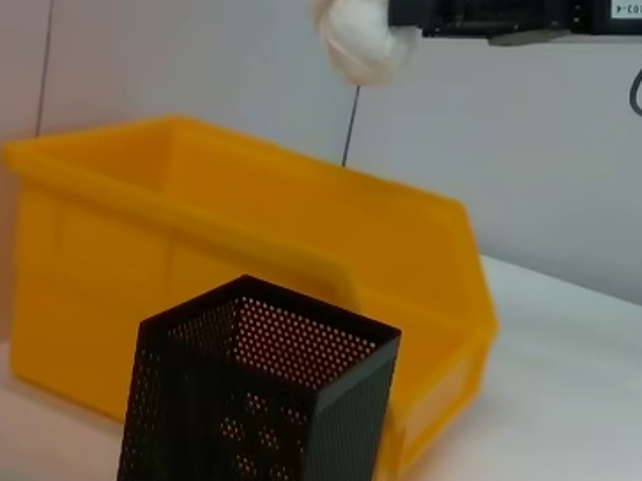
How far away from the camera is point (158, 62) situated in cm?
62.6

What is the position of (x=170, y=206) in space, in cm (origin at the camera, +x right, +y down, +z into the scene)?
(-6.5, -1.5, 47.1)

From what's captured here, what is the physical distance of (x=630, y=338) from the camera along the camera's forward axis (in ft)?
2.477

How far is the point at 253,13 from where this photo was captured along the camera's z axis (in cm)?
71.1

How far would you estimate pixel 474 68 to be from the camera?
0.872 meters

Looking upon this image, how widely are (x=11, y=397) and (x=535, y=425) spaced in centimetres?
27.7

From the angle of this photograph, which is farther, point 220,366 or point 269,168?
point 269,168

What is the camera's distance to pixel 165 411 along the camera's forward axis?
377 mm

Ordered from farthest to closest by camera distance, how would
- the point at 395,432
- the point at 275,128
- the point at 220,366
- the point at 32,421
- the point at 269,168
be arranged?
the point at 275,128
the point at 269,168
the point at 32,421
the point at 395,432
the point at 220,366

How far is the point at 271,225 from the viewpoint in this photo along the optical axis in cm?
59.5

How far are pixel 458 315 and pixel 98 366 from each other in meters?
0.182

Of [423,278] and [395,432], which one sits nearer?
[395,432]

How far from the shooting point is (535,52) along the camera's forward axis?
2.784 feet

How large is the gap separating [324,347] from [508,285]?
413 mm

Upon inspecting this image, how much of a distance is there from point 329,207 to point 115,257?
0.132 meters

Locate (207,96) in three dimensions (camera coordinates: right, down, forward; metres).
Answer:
(-0.072, -0.092, 0.689)

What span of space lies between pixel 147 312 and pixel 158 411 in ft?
0.397

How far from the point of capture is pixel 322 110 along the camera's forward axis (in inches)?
33.91

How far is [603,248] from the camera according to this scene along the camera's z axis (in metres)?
0.866

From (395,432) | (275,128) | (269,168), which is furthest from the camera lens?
(275,128)

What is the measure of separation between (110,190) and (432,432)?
184 mm

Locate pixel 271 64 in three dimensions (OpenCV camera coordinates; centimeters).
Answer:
(-3.5, -12.4, 75.7)
